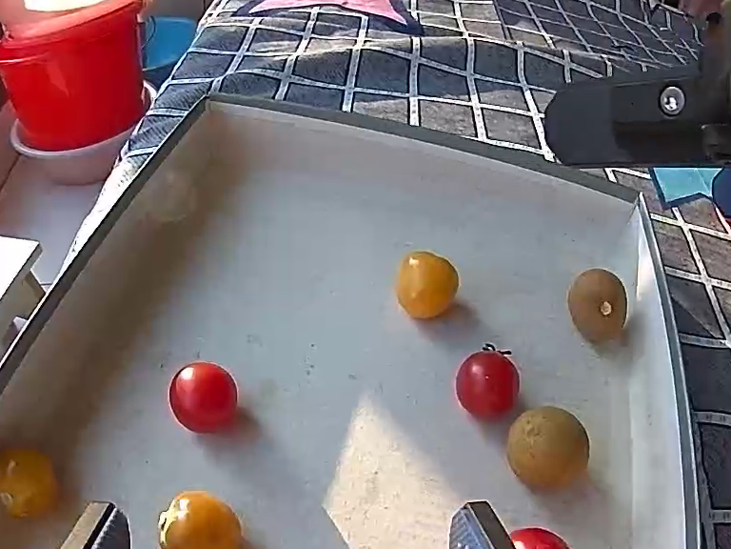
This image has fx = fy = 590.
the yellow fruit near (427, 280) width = 2.3 cm.
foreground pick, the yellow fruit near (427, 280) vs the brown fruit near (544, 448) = The brown fruit.
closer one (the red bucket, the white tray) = The white tray.
